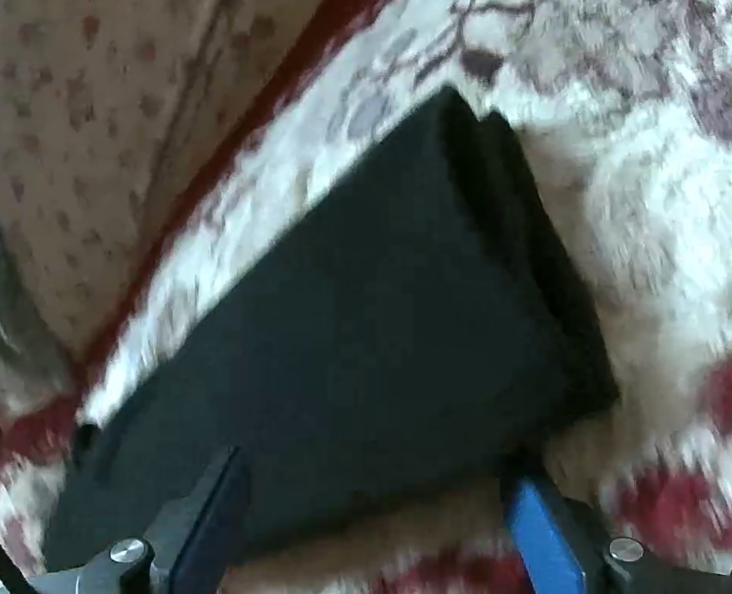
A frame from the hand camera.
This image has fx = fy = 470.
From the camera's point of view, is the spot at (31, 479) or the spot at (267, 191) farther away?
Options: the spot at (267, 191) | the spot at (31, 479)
the spot at (31, 479)
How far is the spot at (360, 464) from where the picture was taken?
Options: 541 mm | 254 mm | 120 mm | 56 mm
120 mm
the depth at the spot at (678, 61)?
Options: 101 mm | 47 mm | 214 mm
101 mm
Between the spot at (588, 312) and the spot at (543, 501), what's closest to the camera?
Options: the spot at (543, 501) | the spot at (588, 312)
the spot at (543, 501)
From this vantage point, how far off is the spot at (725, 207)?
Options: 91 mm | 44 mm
91 mm
